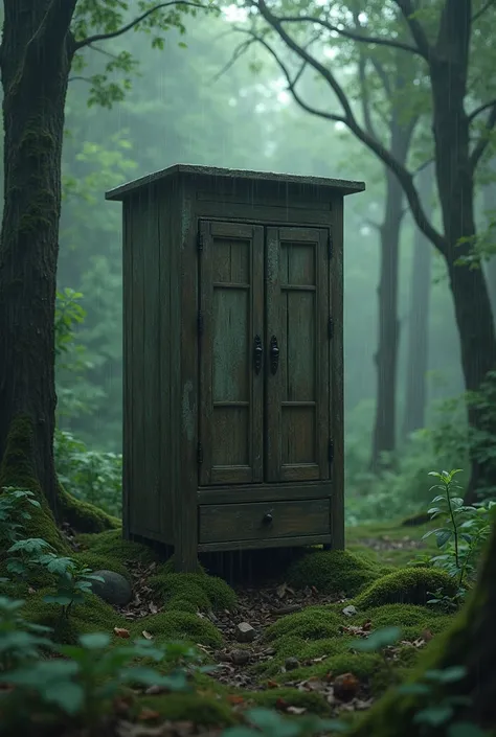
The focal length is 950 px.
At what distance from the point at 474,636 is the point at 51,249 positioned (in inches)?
198

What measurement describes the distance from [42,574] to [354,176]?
75.9ft

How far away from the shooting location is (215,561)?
7.10 metres

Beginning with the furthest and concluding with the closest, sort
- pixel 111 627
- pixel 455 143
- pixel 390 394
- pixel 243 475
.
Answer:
pixel 390 394 → pixel 455 143 → pixel 243 475 → pixel 111 627

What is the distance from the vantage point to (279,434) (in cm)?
696

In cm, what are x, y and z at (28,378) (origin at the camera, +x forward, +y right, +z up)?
(691, -159, -8)

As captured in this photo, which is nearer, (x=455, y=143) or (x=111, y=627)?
(x=111, y=627)

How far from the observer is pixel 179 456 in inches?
258

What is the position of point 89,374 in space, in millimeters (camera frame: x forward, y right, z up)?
(22641, -3772, -149)

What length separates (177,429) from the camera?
21.6 feet

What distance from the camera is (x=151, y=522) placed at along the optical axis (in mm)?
7086

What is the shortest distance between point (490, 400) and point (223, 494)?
195 inches

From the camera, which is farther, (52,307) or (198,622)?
(52,307)

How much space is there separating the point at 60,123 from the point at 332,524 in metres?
3.72

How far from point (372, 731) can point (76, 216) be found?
65.0 ft

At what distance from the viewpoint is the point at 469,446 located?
10.6 m

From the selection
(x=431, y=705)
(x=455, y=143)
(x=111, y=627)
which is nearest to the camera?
(x=431, y=705)

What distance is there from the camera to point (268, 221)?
695 centimetres

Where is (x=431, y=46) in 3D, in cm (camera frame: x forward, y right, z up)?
(1095, 211, 371)

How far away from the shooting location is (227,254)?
678 centimetres

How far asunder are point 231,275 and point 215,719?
13.3 feet

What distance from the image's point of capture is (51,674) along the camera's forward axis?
2674 mm

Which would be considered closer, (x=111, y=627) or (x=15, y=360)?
(x=111, y=627)
